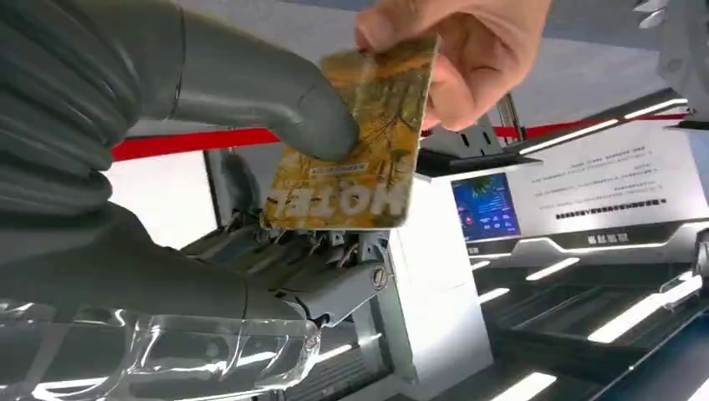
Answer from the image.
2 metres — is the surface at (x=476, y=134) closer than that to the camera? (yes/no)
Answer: Yes
